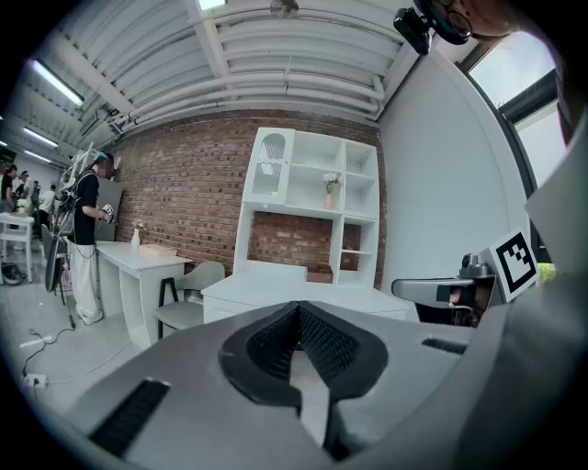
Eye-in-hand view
### how far between the desk @ (x=275, y=286) and pixel (x=360, y=190)
In cm, please. Digits only. It may not be in the frame, in which case answer "unknown".
105.7

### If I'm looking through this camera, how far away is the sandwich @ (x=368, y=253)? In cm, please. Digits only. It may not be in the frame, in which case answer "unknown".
unknown

